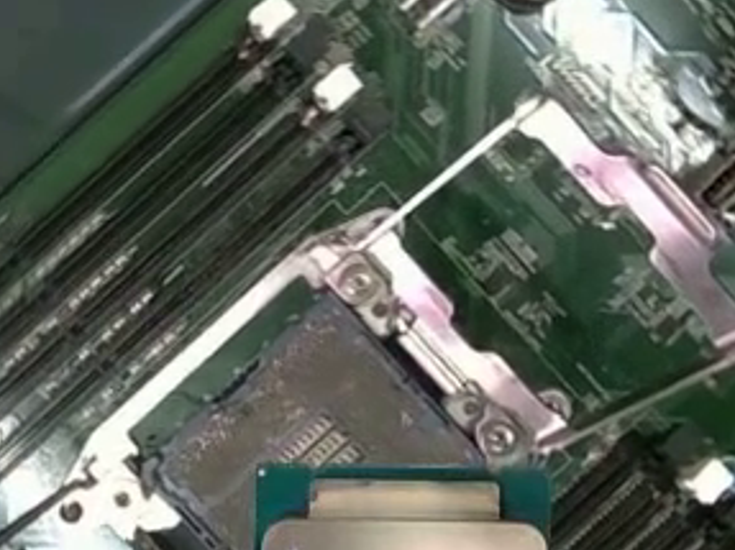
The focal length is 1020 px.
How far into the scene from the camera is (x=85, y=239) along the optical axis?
225mm

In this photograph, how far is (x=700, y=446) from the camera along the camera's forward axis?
237mm

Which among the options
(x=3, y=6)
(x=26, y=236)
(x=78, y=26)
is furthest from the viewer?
(x=26, y=236)

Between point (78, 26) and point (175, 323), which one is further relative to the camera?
point (175, 323)

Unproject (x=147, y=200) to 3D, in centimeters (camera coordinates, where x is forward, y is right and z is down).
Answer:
(22.4, -4.9, -1.7)

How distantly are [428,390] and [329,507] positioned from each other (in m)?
0.077

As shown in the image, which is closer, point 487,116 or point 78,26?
point 78,26

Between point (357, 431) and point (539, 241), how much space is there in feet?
0.195

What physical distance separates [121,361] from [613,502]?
0.115m

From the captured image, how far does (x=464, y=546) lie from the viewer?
15.4 centimetres

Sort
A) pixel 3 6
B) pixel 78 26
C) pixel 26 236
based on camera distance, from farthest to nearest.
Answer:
pixel 26 236, pixel 78 26, pixel 3 6

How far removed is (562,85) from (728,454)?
9.3 centimetres

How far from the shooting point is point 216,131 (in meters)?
0.223

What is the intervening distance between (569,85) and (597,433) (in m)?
0.080

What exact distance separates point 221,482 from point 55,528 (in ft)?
0.129

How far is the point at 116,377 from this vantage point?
0.229 meters

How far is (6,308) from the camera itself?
0.745ft

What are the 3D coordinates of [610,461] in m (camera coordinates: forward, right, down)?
(0.233, 0.055, 0.042)

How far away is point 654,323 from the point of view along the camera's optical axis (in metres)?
0.236

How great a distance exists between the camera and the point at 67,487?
0.227 m

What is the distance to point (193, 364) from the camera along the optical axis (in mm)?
229

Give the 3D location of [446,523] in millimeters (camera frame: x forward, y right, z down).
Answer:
(154, 12, 37)

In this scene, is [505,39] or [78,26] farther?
[505,39]
